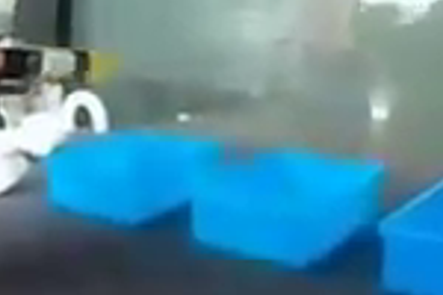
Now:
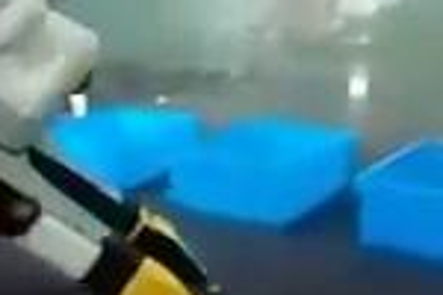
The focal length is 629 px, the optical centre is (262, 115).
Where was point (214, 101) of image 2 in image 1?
[236, 124]
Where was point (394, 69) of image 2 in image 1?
[416, 88]
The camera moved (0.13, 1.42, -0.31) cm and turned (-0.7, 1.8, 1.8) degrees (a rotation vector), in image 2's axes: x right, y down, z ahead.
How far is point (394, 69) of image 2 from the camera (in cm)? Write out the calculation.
In image 1: (416, 88)
Lens distortion: small
Without the rotation = (416, 88) rotated by (0.7, -1.8, -1.8) degrees = (394, 76)
Disparity in y = 76 - 69 = 7 px, too small to triangulate
Estimated depth ≈ 78.6 cm
